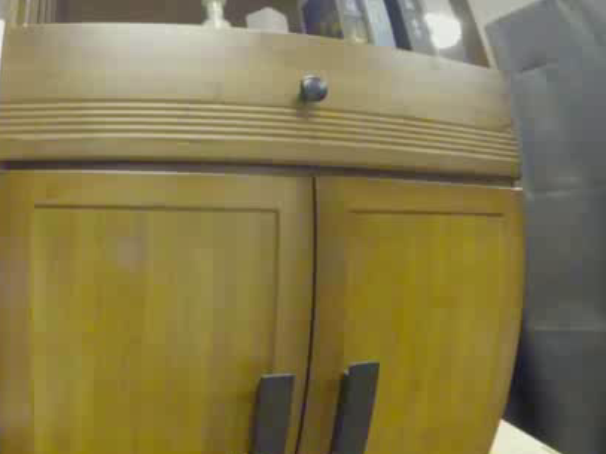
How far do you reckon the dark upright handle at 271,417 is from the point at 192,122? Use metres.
The distance is about 0.22 m.

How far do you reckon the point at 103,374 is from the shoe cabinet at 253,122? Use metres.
The distance is about 0.21 m.

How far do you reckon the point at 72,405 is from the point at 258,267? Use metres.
The distance is about 0.16 m.

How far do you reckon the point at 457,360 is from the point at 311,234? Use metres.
The distance is about 0.18 m.

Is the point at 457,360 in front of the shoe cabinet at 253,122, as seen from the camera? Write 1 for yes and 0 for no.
0

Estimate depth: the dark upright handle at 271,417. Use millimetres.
Estimated at 293 mm.

